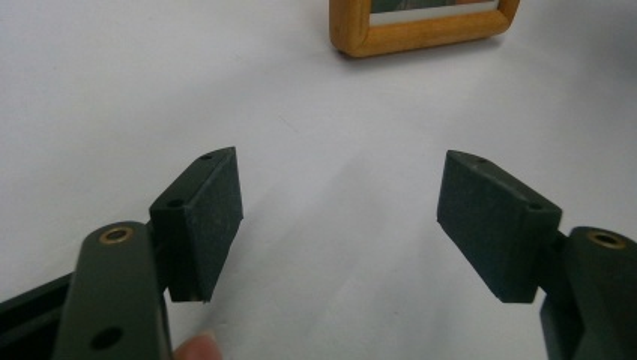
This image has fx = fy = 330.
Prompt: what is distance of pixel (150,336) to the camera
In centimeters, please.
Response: 4.5

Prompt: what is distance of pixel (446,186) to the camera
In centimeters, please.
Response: 10.2

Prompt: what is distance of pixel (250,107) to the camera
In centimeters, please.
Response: 15.0

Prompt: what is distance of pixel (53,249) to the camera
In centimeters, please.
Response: 10.4

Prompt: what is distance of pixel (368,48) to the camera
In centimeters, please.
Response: 17.2

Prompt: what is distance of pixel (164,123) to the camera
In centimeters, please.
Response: 13.6

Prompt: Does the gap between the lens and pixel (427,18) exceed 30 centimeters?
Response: No

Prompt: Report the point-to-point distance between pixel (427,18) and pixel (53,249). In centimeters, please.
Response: 20.0

